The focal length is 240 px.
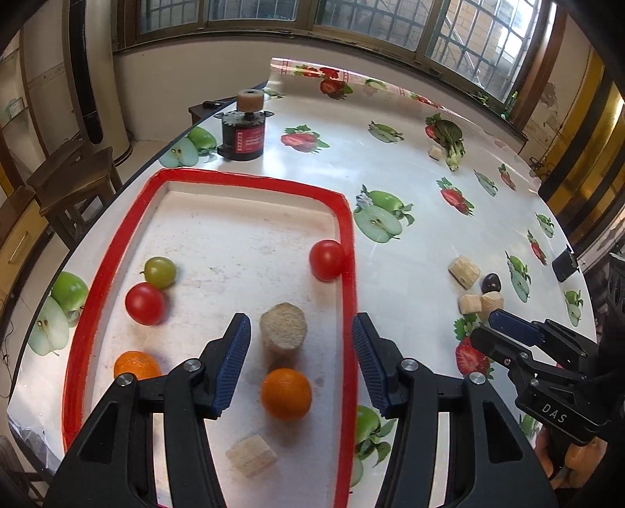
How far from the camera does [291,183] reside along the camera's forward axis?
9.17 inches

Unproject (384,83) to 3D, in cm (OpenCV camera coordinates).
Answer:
(17.6, -36.1, 38.5)

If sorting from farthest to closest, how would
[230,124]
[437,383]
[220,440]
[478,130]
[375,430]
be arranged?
[478,130] > [230,124] > [375,430] > [220,440] > [437,383]

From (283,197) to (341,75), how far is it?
0.345 meters

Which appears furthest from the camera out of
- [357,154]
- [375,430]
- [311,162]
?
[357,154]

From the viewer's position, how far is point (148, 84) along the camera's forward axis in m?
1.113

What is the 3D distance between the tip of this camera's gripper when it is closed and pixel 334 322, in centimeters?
6.9

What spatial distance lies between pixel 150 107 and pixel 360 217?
1.896 m

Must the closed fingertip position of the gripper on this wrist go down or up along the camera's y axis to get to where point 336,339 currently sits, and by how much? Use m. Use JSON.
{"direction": "down", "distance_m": 0.031}

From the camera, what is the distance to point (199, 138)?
284mm

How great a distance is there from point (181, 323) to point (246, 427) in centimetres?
9.3

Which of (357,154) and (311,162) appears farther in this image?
(357,154)

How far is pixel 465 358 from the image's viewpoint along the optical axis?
186 millimetres

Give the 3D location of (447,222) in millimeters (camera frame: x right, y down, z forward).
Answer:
(209, -48, 293)

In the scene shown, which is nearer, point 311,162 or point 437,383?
point 437,383

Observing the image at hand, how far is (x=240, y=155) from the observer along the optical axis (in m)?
0.287

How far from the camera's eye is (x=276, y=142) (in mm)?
333

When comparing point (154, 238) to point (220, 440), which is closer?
point (220, 440)

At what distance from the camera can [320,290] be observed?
20.5 centimetres

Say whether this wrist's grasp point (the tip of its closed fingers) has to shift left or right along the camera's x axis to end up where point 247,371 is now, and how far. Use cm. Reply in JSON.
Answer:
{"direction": "left", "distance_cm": 3.8}

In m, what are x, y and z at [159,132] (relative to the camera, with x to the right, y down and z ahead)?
(-1.116, -0.986, 1.489)

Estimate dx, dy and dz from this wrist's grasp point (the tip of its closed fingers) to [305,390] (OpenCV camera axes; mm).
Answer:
(3, 50, 5)

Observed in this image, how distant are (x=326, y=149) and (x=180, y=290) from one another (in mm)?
285

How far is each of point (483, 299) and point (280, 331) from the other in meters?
0.224

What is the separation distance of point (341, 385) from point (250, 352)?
7.3 cm

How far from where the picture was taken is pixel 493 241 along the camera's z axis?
29.7cm

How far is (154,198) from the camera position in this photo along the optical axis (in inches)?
8.55
